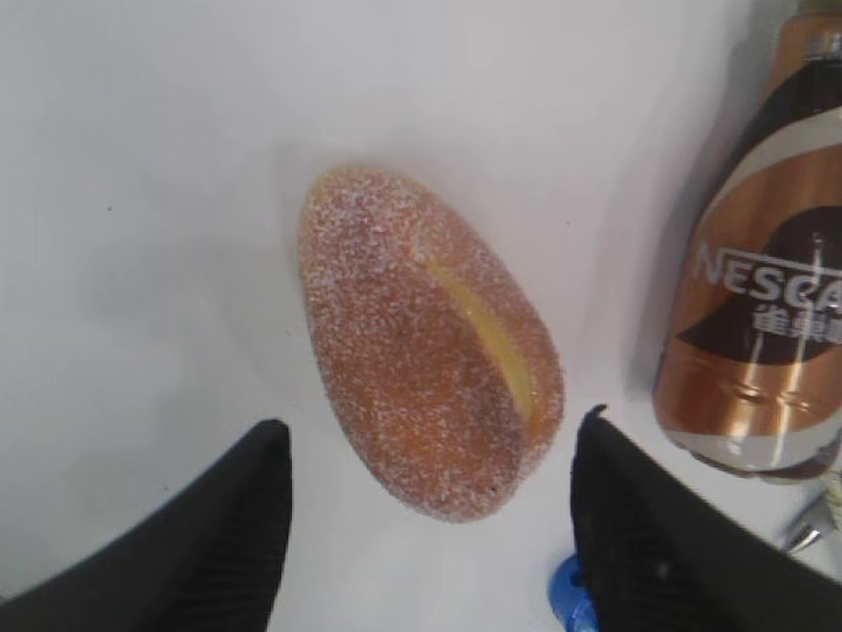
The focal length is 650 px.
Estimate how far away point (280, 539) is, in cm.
11.1
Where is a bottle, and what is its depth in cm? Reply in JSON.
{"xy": [750, 378], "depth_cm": 19.0}
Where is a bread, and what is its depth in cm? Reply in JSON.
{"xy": [437, 356], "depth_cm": 15.5}
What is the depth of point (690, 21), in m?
0.205
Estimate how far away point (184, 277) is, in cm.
19.4
